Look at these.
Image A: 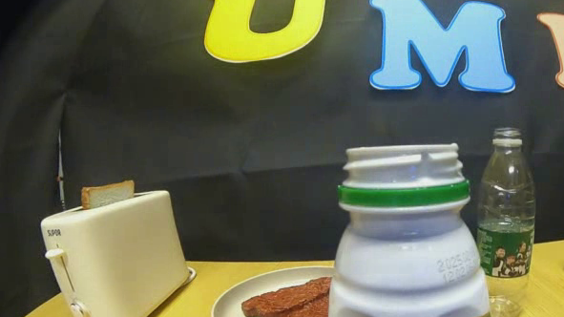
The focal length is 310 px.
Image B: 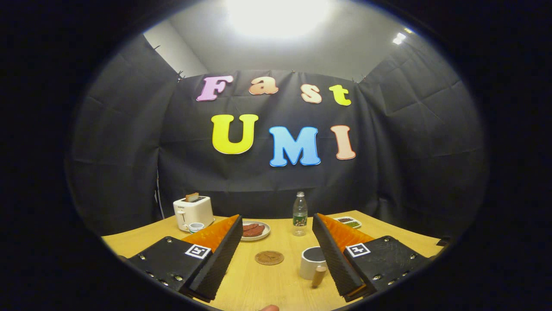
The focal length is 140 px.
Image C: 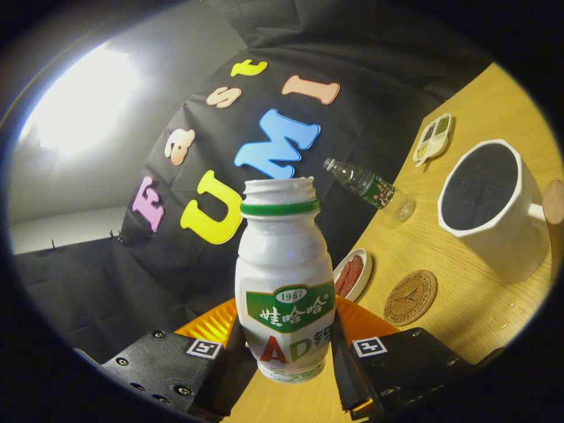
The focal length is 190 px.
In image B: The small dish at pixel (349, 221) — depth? ~527 mm
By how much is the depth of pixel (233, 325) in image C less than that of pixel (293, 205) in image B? 748 mm
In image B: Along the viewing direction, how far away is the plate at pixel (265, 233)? ~483 mm
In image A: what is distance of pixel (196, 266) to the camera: ~482 mm
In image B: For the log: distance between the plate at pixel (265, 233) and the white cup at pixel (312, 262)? ~316 mm
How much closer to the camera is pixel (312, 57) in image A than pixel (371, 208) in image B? 266 mm
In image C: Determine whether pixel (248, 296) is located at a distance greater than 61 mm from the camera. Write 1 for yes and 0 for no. 1
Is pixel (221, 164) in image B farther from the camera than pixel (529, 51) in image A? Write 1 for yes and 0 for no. 1
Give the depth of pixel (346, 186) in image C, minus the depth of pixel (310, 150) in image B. -580 mm
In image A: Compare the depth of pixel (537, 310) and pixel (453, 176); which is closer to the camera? pixel (453, 176)
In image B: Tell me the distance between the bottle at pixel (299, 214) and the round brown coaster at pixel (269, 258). ~219 mm
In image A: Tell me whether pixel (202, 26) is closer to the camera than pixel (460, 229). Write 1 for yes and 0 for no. 0
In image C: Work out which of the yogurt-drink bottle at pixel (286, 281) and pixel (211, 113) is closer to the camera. the yogurt-drink bottle at pixel (286, 281)
